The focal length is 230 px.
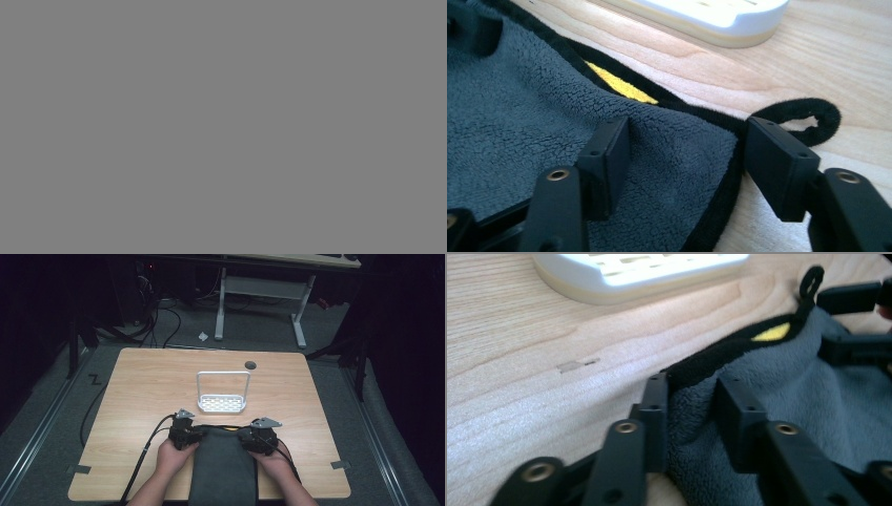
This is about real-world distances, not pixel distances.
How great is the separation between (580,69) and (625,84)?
25 mm

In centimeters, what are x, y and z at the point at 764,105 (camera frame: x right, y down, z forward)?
(5.2, -1.1, 12.4)

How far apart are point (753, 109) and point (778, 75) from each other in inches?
1.23

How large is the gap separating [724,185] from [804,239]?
0.042 m

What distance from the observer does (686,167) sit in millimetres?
91

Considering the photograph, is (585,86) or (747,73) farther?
(747,73)

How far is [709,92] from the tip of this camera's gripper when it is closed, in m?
0.033

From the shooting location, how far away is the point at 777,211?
0.072 m

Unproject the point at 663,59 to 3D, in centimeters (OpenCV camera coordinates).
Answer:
(-0.3, -4.2, 14.3)

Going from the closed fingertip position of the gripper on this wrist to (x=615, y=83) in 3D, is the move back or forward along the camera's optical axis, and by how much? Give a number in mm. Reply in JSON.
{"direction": "forward", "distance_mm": 20}

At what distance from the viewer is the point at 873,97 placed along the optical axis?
0.126 m

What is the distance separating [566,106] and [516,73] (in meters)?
0.041

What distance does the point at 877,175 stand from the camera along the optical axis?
104mm

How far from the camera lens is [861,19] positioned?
16.0 cm

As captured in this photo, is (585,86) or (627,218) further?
(585,86)

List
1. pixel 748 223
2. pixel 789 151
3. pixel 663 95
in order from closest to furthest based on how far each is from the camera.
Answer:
pixel 789 151
pixel 748 223
pixel 663 95

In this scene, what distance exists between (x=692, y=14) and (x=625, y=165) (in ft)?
0.347

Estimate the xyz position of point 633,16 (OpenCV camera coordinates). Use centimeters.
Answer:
(-2.6, -7.9, 16.4)

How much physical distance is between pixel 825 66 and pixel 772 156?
10.0cm

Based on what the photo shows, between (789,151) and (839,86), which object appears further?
(839,86)

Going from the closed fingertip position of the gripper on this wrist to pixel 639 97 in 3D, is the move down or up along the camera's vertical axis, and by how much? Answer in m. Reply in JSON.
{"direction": "up", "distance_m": 0.023}

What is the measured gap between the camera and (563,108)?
105 mm

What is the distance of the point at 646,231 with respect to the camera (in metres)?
0.081

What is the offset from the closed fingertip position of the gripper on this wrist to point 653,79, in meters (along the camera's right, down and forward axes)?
(-0.018, -0.034, 0.023)

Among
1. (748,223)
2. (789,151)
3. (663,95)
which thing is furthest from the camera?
(663,95)

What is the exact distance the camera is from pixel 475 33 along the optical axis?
0.110 m

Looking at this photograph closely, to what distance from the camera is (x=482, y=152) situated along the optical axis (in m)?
0.098
